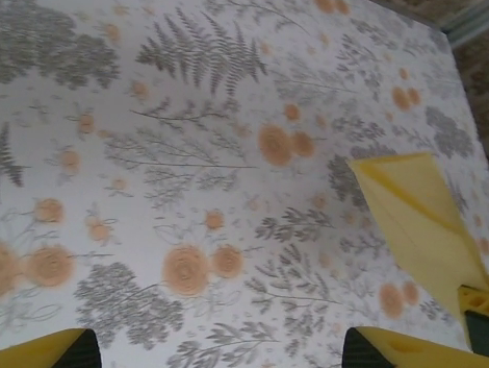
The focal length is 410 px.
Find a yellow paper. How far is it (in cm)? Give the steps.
Pixel: (408, 194)
Opposite edges: (391, 248), (459, 214)
Span in pixels = √((459 − 391)² + (248 − 214)²) = 76 px
Physical span ≈ 5.3 cm
Depth = focal length × physical span / span in pixels = 410 × 5.3 / 76 = 28.6 cm
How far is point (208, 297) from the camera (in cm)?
33.8
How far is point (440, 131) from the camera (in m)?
0.63
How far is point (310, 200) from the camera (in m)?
0.43
